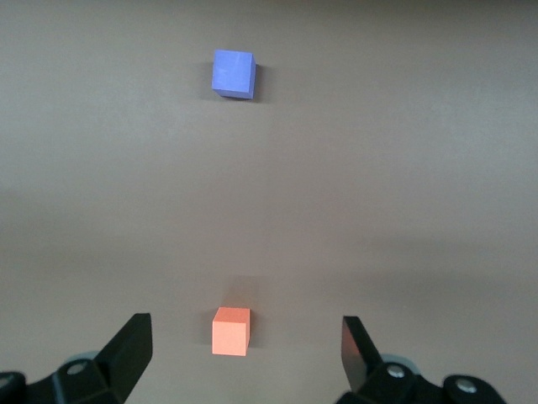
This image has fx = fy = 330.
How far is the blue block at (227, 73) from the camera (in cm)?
51.9
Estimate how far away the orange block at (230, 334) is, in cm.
57.4
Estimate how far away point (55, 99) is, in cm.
58.2
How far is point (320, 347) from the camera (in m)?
0.630
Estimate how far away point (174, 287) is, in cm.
62.6
